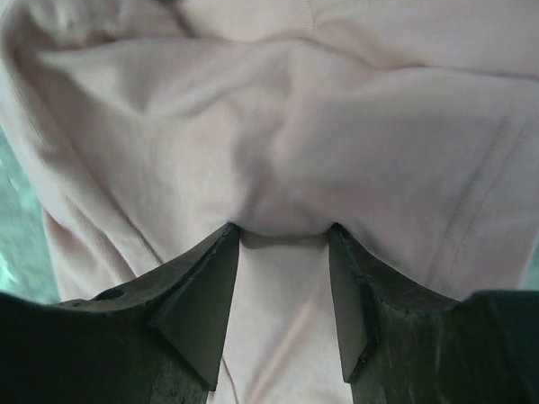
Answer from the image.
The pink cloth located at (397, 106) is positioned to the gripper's right.
